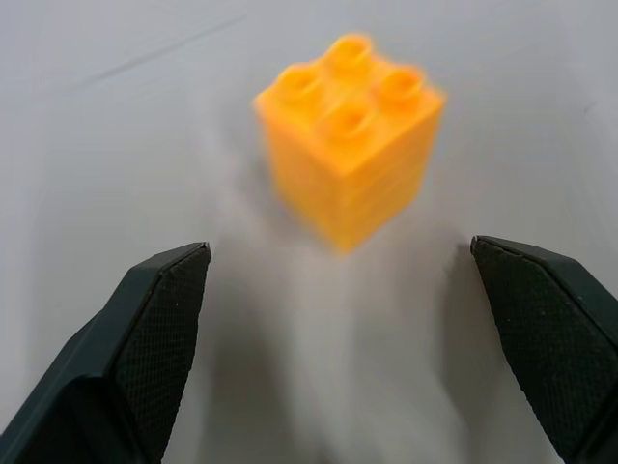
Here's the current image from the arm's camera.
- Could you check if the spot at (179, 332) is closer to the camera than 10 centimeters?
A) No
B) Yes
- B)
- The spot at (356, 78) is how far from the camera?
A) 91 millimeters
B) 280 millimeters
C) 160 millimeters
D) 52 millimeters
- A)
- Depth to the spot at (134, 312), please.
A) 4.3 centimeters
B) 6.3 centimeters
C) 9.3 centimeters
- B)
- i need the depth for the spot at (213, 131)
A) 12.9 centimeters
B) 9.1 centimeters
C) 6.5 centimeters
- A)
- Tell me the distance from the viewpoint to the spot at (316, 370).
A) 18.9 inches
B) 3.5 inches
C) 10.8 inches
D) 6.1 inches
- B)
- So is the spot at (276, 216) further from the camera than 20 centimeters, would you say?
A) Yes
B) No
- B)
